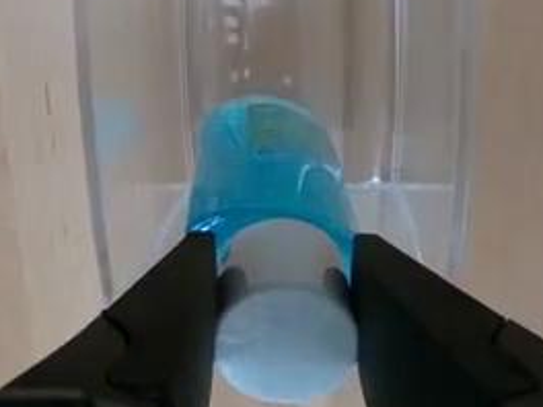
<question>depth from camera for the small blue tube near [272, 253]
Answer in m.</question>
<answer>Roughly 0.105 m from the viewpoint.</answer>
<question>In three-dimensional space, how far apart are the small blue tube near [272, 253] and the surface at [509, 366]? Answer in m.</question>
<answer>0.045 m</answer>
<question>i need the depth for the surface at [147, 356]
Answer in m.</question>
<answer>About 0.065 m.</answer>
